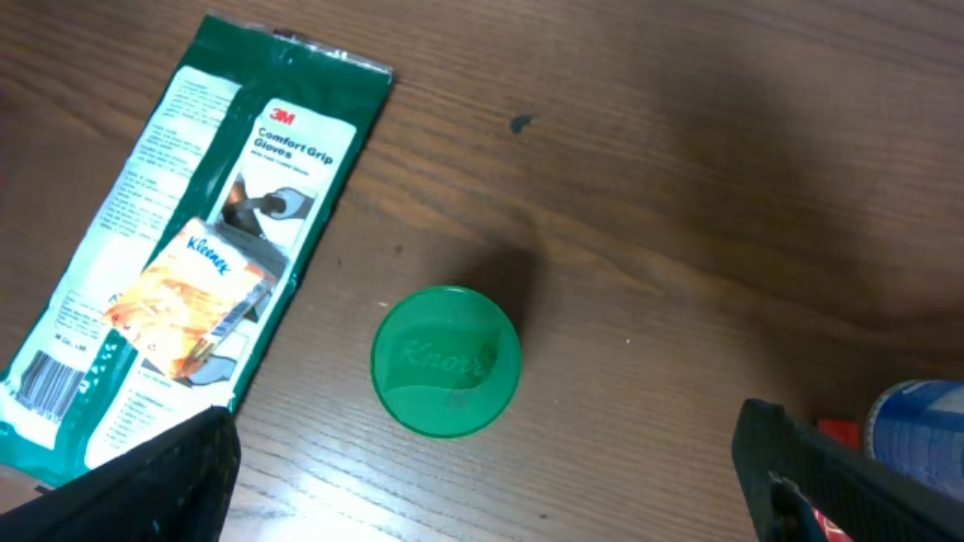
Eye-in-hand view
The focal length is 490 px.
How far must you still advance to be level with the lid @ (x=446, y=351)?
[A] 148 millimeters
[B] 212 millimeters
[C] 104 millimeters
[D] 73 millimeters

C

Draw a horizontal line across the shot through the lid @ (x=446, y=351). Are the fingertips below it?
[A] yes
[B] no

A

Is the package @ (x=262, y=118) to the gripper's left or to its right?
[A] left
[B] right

A

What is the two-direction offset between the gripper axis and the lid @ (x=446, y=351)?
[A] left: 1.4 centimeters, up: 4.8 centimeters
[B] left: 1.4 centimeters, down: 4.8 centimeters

B

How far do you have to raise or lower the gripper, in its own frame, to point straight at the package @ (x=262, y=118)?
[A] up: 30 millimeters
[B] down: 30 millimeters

A

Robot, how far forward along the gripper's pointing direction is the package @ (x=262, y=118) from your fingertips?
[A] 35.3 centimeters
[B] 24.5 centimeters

B

